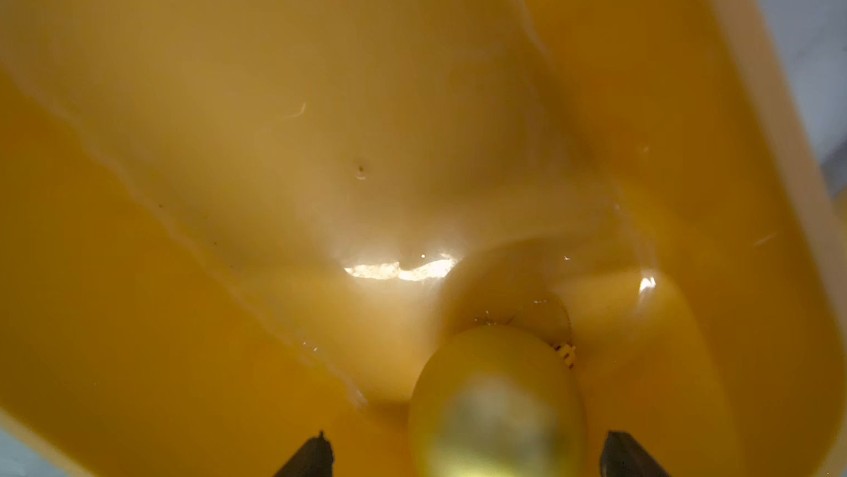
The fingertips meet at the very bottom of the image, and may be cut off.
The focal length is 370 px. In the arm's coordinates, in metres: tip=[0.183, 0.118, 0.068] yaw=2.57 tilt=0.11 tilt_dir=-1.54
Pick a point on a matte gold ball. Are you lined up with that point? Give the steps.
Matte gold ball: pixel (494, 413)
Going straight down, the gripper lands at: (469, 409)
Error right in the image ≈ 0.008 m
Error up in the image ≈ -0.001 m
Image right, in the arm's axes = (cos(yaw), sin(yaw)) = (cos(2.57), sin(2.57)) = (-0.841, 0.541)
Image up, in the arm's axes = (-sin(yaw), cos(yaw)) = (-0.541, -0.841)
Move = error right × image right + error up × image up = 0.008 × (-0.841, 0.541) + (-0.001) × (-0.541, -0.841) = (-0.006, 0.005) m
Target = tip + move = (0.183, 0.118) + (-0.006, 0.005) = (0.177, 0.123) m
Distance to move = √((-0.006)² + 0.005²) = 0.008 m
Lined up (within 0.02 m)? 0.008 < 0.02, so yes
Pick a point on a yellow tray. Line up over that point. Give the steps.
Yellow tray: pixel (306, 141)
Going straight down, the gripper lands at: (469, 409)
Error right in the image ≈ -0.056 m
Error up in the image ≈ 0.066 m
Image right, in the arm's axes = (cos(yaw), sin(yaw)) = (cos(2.57), sin(2.57)) = (-0.841, 0.541)
Image up, in the arm's axes = (-sin(yaw), cos(yaw)) = (-0.541, -0.841)
Move = error right × image right + error up × image up = -0.056 × (-0.841, 0.541) + 0.066 × (-0.541, -0.841) = (0.011, -0.086) m
Target = tip + move = (0.183, 0.118) + (0.011, -0.086) = (0.194, 0.032) m
Distance to move = √(0.011² + (-0.086)²) = 0.087 m
Lined up already (within 0.02 m)? 0.087 ≥ 0.02, so no
